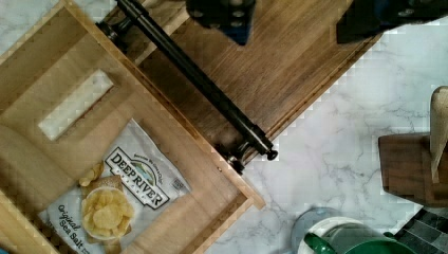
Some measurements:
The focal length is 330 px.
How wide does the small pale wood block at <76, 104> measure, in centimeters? About 3.0 centimeters
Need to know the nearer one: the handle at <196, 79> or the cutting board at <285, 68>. The handle
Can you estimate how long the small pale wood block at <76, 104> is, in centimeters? About 11.7 centimeters
